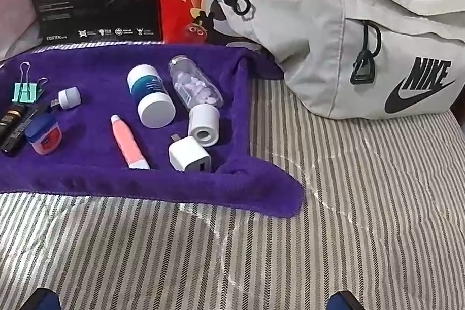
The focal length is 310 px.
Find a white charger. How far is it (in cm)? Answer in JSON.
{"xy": [190, 155], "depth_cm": 25.7}
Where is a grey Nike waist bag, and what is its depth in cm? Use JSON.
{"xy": [364, 40], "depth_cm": 23.9}
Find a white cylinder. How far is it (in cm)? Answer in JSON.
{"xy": [203, 123], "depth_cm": 27.8}
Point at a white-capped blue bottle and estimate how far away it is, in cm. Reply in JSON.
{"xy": [150, 95], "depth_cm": 29.0}
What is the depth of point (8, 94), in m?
0.351
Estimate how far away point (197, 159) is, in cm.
25.4
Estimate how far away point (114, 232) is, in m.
0.254
